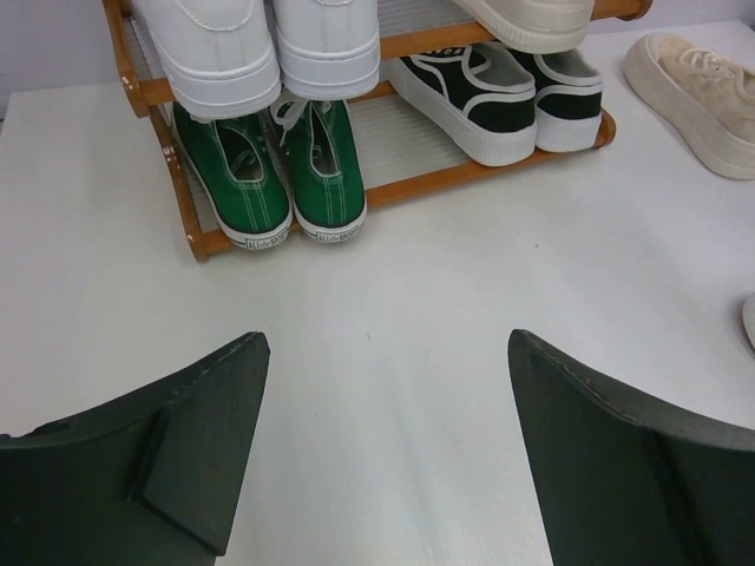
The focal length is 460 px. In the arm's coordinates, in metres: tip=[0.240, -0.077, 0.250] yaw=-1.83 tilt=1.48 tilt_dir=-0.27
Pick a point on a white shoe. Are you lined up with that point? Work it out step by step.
White shoe: pixel (533, 26)
Going straight down, the gripper lands at: (372, 491)
Error right in the picture ~ 0.121 m
Error up in the picture ~ 0.311 m
Picture right, in the arm's axes = (cos(yaw), sin(yaw)) = (cos(-1.83), sin(-1.83)) = (-0.256, -0.967)
Picture up, in the arm's axes = (-sin(yaw), cos(yaw)) = (0.967, -0.256)
Move = error right * picture right + error up * picture up = 0.121 * (-0.256, -0.967) + 0.311 * (0.967, -0.256) = (0.270, -0.197) m
New position = tip + move = (0.240, -0.077) + (0.270, -0.197) = (0.510, -0.274) m
Length of the move = sqrt(0.270**2 + (-0.197)**2) = 0.334 m
Lined up (within 0.02 m)? 0.334 >= 0.02, so no
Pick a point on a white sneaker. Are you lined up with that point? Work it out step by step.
White sneaker: pixel (216, 52)
Going straight down, the gripper lands at: (372, 491)
Error right in the picture ~ -0.104 m
Error up in the picture ~ 0.209 m
Picture right, in the arm's axes = (cos(yaw), sin(yaw)) = (cos(-1.83), sin(-1.83)) = (-0.256, -0.967)
Picture up, in the arm's axes = (-sin(yaw), cos(yaw)) = (0.967, -0.256)
Move = error right * picture right + error up * picture up = -0.104 * (-0.256, -0.967) + 0.209 * (0.967, -0.256) = (0.229, 0.047) m
New position = tip + move = (0.240, -0.077) + (0.229, 0.047) = (0.469, -0.030) m
Length of the move = sqrt(0.229**2 + 0.047**2) = 0.234 m
Lined up (within 0.02 m)? 0.234 >= 0.02, so no
